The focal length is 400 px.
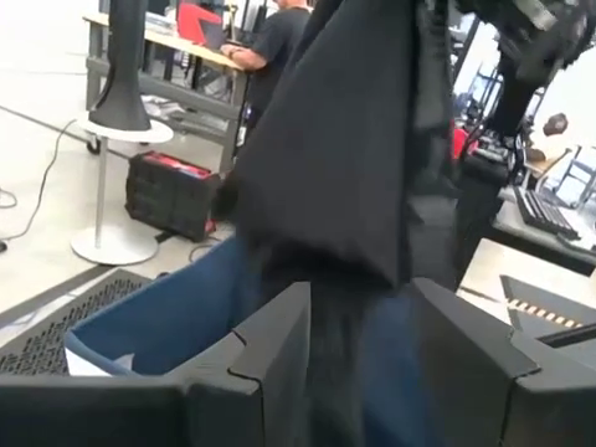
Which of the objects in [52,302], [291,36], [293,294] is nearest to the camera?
[293,294]

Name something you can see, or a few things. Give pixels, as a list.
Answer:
- hanging black garment [344, 137]

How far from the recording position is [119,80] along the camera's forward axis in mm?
1791

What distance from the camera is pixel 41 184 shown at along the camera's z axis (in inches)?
101.41

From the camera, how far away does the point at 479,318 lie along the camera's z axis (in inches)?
2.97

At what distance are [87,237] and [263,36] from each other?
1480mm

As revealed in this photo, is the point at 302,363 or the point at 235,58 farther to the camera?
the point at 235,58

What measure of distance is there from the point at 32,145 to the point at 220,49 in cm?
156.7

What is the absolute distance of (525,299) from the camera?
2.81 metres

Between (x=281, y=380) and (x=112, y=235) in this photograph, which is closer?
(x=281, y=380)

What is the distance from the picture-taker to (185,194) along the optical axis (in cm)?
231.2

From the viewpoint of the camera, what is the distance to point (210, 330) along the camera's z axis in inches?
19.24

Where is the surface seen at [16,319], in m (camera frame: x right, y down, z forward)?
(-1.066, 0.366, 1.595)

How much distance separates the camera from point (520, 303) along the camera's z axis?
275.1 centimetres

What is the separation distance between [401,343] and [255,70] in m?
2.33

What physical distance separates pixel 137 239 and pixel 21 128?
1.74 m

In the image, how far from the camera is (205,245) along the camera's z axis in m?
2.44

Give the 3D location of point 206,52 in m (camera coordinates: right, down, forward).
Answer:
(-0.573, -1.082, 2.598)
